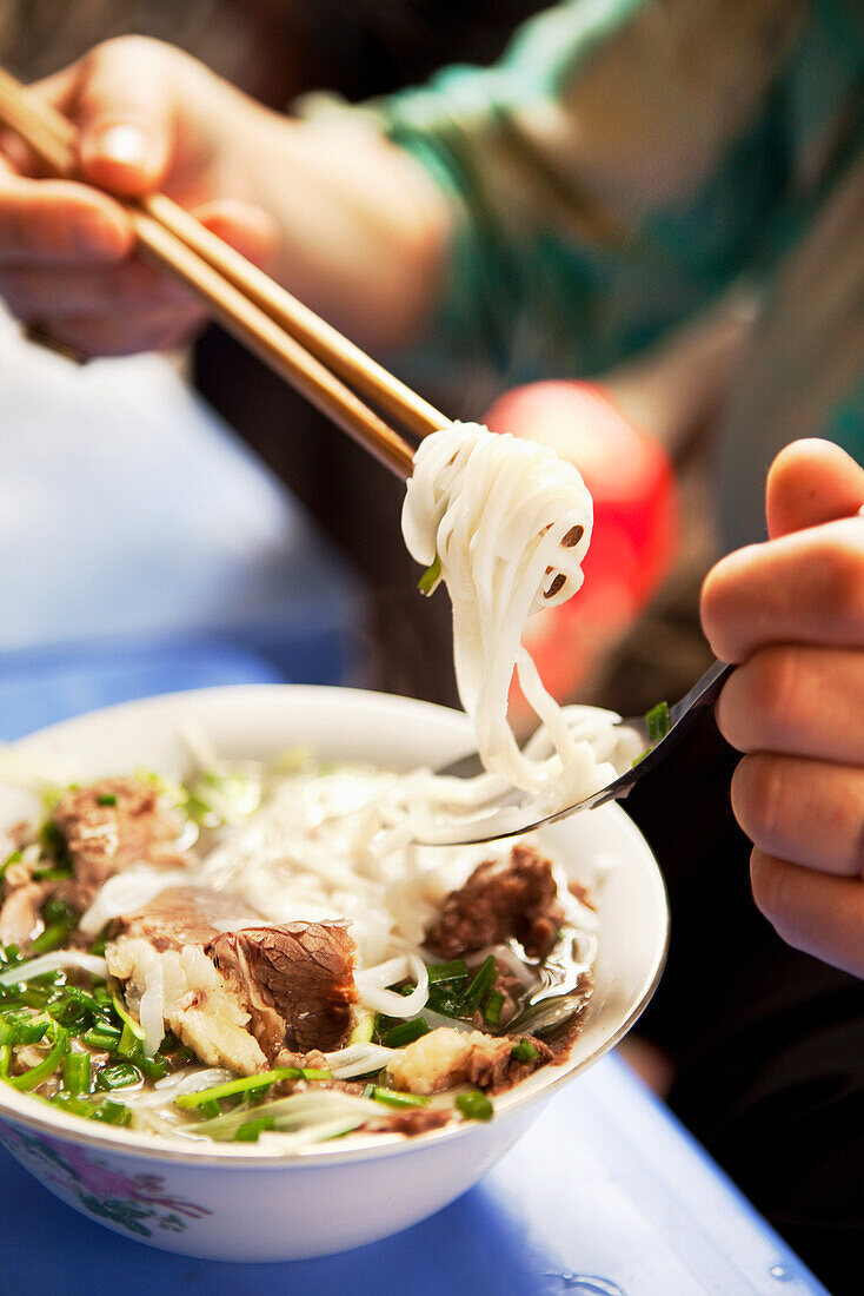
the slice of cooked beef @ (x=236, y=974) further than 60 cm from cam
no

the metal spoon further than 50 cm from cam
no

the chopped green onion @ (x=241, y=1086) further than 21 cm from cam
yes

